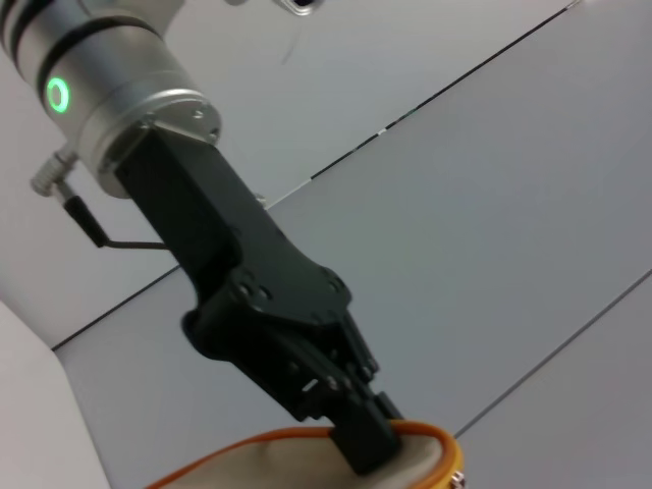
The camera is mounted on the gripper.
Operator: Can you measure point <399, 285> to point <127, 425> (centimeters)? Leave out the unit.
Robot: 34.2
Operator: what depth is point <399, 285> at
Give it in centimeters. Leave out the unit.
Robot: 72.2
Operator: closest to cam between point <465, 262> and point <404, 43>?
Robot: point <465, 262>
Operator: Find the depth of point <59, 282>. Give it in centimeters. Leave out the unit.
Robot: 75.1
Operator: Quick one: depth of point <392, 268> (centimeters)? Leave out the unit.
Robot: 74.0
Operator: Depth estimate for point <271, 121>, please. Give it in centimeters. Leave out the unit.
Robot: 79.0
Operator: For this image, determine the depth of point <127, 425>. Give it in centimeters. Leave out the unit.
Robot: 68.7
Operator: Estimate the true distance between point <59, 282> and point <392, 268>. Give it in centimeters. Leave out the unit.
Robot: 40.2
